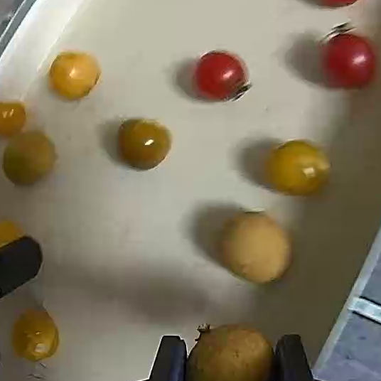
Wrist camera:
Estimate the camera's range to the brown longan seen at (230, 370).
The camera is 4.2 in from the brown longan seen at (230, 370).
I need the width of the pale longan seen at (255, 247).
Around 1.0 in, I'd say.
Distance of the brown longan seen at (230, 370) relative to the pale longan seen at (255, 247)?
~2.0 in
